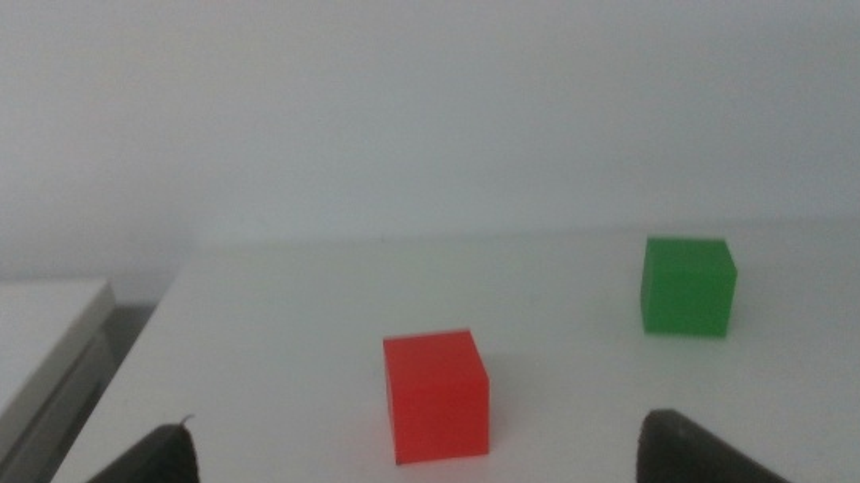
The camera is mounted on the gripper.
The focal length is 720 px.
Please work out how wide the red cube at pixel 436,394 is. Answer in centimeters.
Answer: 5.3
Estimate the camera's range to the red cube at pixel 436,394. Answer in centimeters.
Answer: 36.4
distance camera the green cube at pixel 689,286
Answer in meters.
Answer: 0.459
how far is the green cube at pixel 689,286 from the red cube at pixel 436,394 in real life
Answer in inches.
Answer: 7.8
